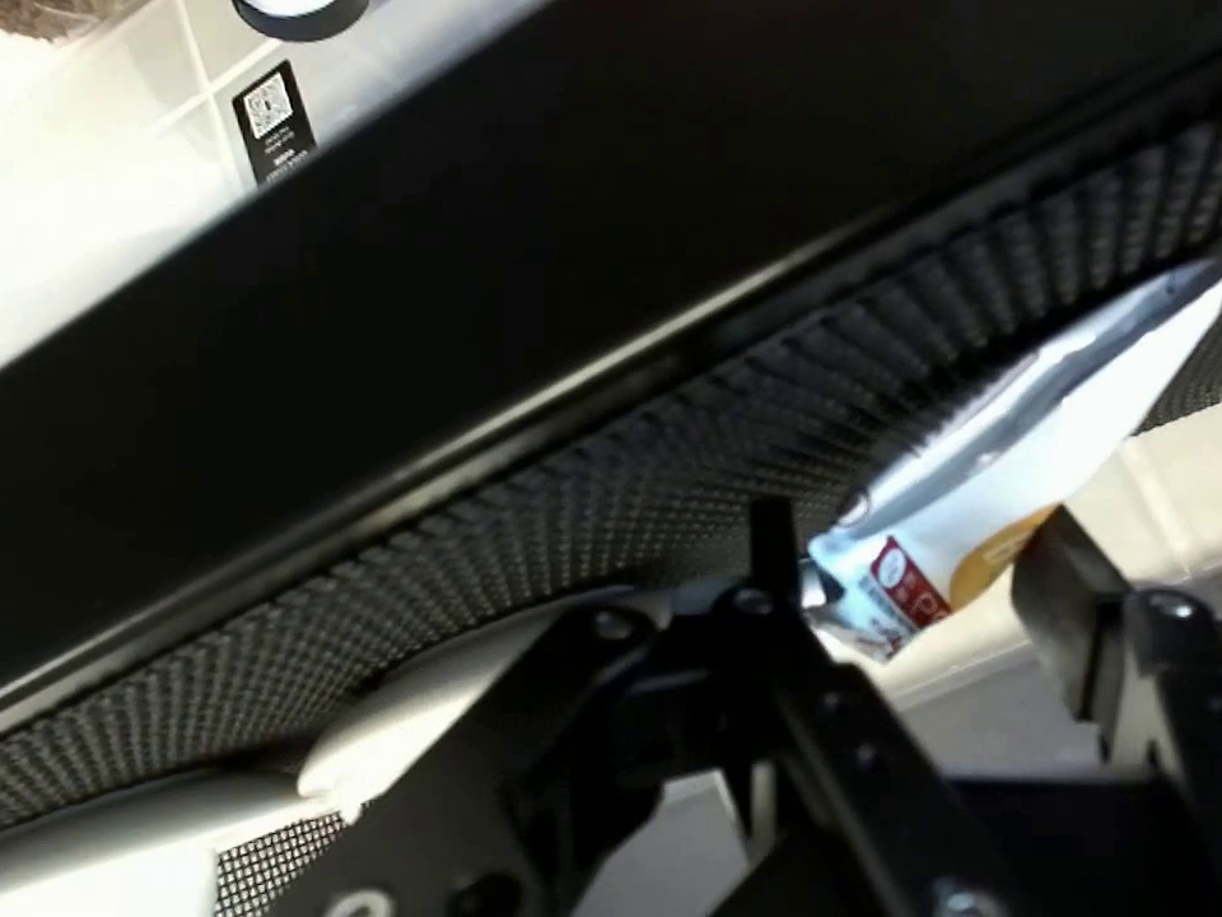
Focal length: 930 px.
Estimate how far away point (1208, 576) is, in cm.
38.1
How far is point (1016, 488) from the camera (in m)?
0.146
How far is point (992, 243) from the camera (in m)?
0.109
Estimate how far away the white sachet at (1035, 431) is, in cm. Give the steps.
True size ≈ 2.2 cm
Opposite edges: (990, 382), (1084, 483)
Size in pixels = √((1084 - 990)² + (483 - 382)²) = 138 px
Depth = focal length × true size / size in pixels = 930 × 2.2 / 138 = 14.8 cm
